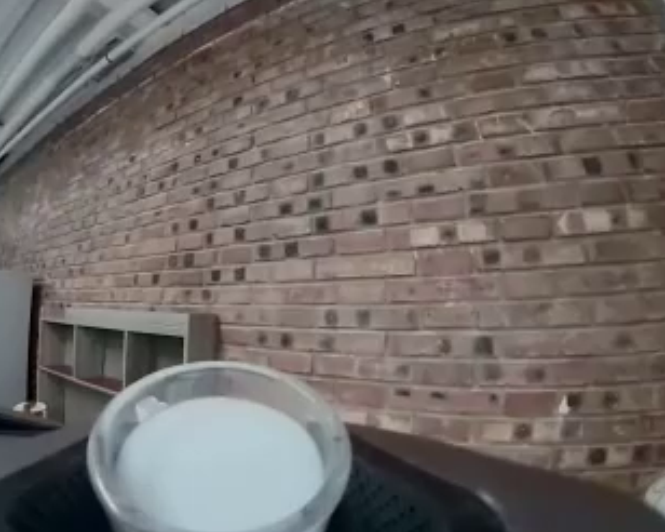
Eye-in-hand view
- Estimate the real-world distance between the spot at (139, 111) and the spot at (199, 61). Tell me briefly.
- 36.4 centimetres
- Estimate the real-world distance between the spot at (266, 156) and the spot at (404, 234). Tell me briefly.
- 45.1 centimetres
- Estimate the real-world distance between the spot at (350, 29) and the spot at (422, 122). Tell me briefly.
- 39.4 centimetres
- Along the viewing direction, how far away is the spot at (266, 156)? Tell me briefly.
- About 92.2 centimetres from the camera.
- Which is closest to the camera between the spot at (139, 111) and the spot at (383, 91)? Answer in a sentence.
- That's the spot at (383, 91).
